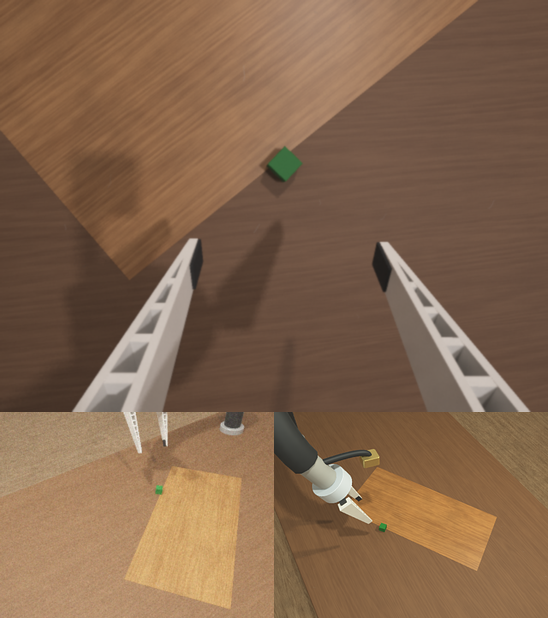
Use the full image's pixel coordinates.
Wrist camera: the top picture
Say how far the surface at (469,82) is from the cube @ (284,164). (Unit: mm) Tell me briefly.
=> The Euclidean distance from the surface at (469,82) to the cube @ (284,164) measures 170 millimeters.
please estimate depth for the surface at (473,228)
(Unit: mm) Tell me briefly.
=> From the viewpoint of this photo, the surface at (473,228) is 280 millimeters away.
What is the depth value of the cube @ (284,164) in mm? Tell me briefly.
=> The cube @ (284,164) sits 247 millimeters from the camera.
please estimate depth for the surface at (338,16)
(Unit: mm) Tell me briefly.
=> The estimated depth of the surface at (338,16) from the camera is 264 millimeters.
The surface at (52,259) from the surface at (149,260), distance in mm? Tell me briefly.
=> Taking depth into account, the surface at (52,259) and the surface at (149,260) are 72 millimeters apart.
